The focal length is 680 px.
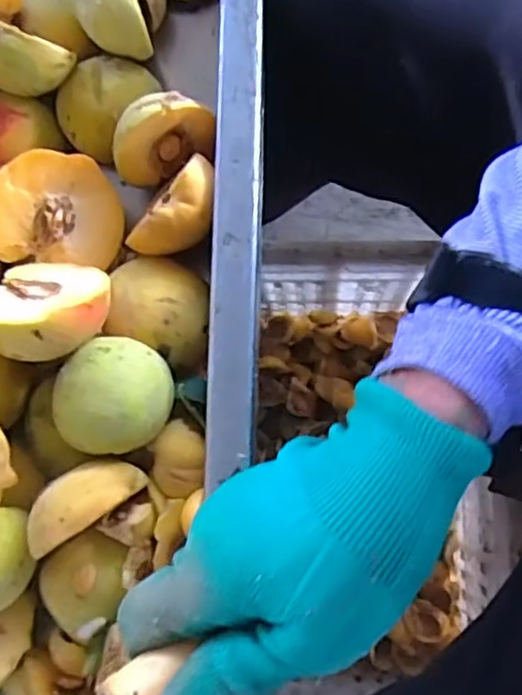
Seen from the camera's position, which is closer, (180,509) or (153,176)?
(180,509)

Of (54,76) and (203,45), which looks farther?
(203,45)

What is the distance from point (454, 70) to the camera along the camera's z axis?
0.41 meters

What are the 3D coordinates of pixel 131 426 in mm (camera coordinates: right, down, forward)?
(-58, 35, 323)

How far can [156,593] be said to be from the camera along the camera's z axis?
0.787ft

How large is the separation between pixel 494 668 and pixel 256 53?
1.128 ft

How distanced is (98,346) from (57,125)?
0.14 metres

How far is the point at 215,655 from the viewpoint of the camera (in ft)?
0.74

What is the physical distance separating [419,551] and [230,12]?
0.926 ft

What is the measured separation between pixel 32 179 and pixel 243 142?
11.0 centimetres

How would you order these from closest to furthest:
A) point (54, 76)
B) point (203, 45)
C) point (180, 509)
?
point (180, 509)
point (54, 76)
point (203, 45)

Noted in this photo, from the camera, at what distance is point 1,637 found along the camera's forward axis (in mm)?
342

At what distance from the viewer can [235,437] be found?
321 mm

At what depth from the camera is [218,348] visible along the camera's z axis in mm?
327

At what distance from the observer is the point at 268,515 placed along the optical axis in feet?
0.78

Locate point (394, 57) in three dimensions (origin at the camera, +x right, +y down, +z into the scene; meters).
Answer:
(0.085, -0.183, 0.414)

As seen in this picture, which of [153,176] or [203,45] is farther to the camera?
[203,45]

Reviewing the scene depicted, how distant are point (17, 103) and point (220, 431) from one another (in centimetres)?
21.2

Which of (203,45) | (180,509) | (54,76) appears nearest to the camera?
(180,509)

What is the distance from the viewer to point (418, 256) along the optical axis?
0.50 m

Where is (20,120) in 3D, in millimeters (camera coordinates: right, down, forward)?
(-129, -124, 374)

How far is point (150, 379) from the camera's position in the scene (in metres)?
0.33

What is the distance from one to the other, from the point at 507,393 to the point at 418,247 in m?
0.28
